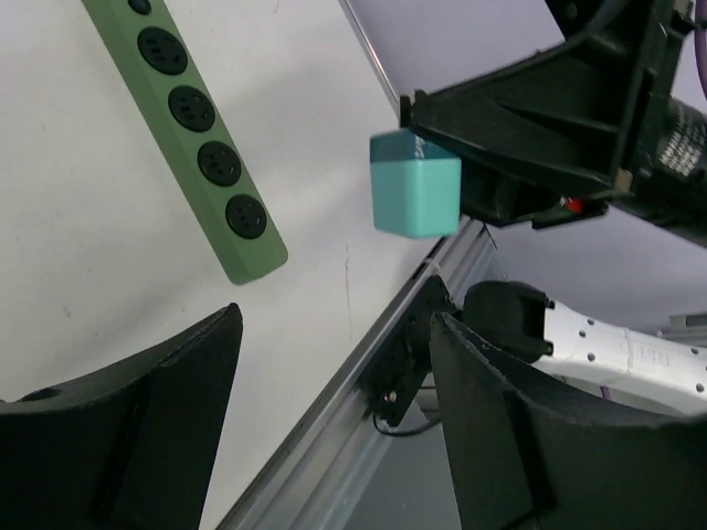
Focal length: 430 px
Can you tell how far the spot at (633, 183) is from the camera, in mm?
174
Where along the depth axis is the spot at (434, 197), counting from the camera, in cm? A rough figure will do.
18
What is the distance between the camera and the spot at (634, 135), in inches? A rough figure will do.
7
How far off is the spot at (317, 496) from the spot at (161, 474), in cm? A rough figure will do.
32
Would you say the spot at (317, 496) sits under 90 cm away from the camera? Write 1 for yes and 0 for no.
1
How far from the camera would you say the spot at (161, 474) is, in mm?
90
